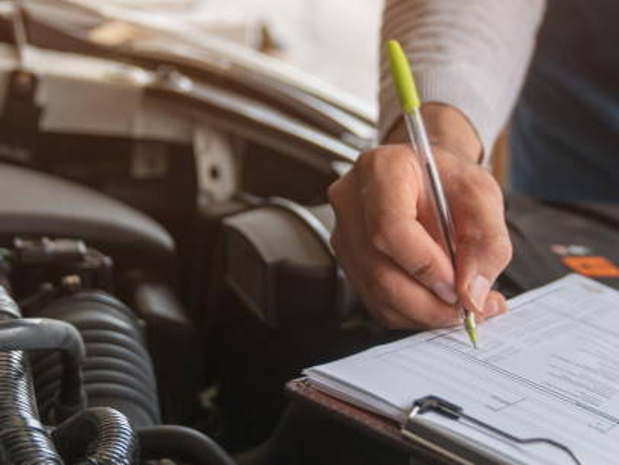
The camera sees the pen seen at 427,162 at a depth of 74 cm.
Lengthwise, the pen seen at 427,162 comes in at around 15 cm.
